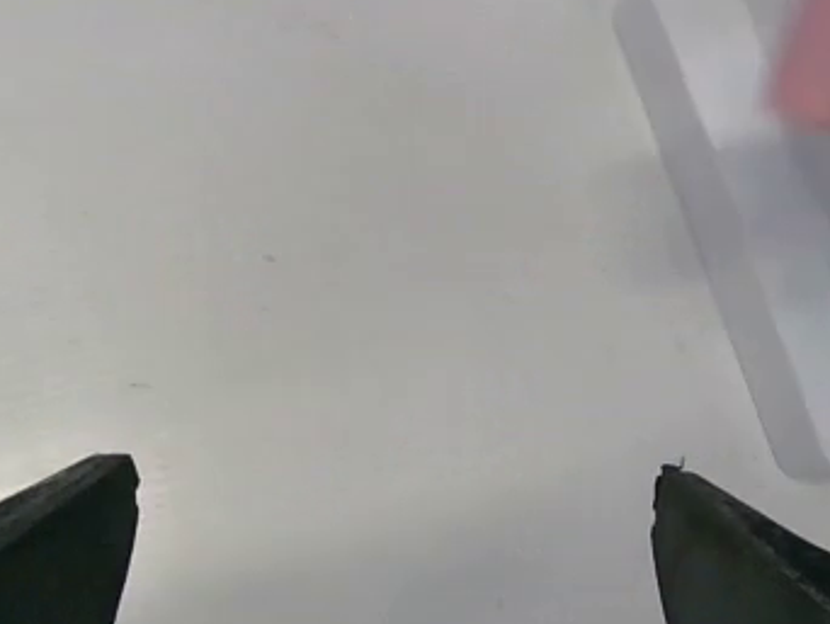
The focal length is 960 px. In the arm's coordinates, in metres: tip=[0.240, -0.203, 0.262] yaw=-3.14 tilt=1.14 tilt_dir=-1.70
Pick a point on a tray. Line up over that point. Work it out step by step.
Tray: at (792, 358)
Spot straight below the gripper: (237, 557)
Offset right in the picture ≈ 0.260 m
Offset up in the picture ≈ 0.102 m
Picture right, in the arm's axes = (cos(yaw), sin(yaw)) = (cos(-3.14), sin(-3.14)) = (-1.000, -0.002)
Picture up, in the arm's axes = (-sin(yaw), cos(yaw)) = (0.002, -1.000)
Move = offset right × picture right + offset up × picture up = 0.260 × (-1.000, -0.002) + 0.102 × (0.002, -1.000) = (-0.260, -0.103) m
New position = tip + move = (0.240, -0.203) + (-0.260, -0.103) = (-0.020, -0.306) m
Distance to move = √((-0.260)² + (-0.103)²) = 0.280 m
Lined up to begin with (within 0.02 m)? 0.280 ≥ 0.02, so no
